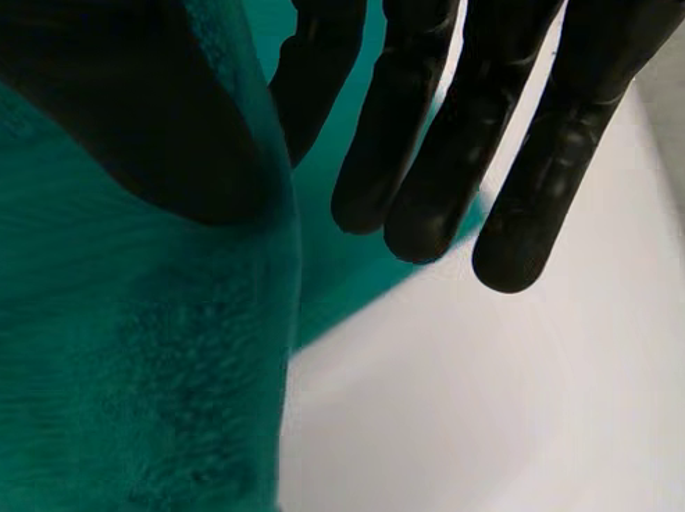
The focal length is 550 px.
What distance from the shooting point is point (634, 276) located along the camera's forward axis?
18.71 inches

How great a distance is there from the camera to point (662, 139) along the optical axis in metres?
0.572

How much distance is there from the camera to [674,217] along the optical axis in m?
0.574

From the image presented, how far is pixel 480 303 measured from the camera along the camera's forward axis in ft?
1.089

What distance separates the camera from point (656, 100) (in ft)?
1.855

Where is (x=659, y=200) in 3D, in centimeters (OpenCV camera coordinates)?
(32.0, -5.6, 55.2)

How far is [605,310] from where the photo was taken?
425mm

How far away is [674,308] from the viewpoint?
1.718 ft

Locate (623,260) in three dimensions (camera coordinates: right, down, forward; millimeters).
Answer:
(240, 4, 467)

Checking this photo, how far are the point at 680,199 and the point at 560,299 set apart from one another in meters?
0.290

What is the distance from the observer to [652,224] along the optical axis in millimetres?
528

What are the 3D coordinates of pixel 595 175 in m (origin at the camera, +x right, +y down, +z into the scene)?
(0.213, -0.068, 0.463)

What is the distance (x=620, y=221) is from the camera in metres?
0.479

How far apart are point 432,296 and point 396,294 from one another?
27 mm
